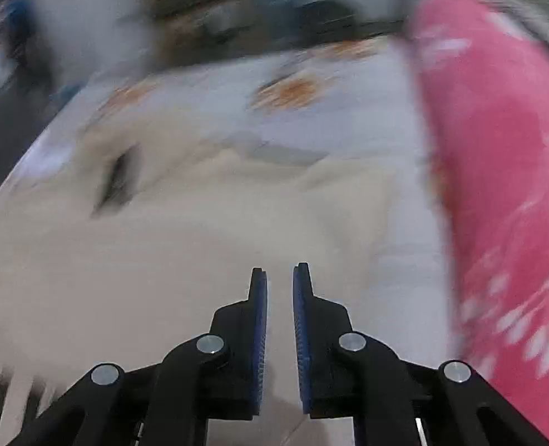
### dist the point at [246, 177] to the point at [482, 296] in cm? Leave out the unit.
22

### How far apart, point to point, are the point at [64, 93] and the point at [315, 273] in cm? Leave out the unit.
177

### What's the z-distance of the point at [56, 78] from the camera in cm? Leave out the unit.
152

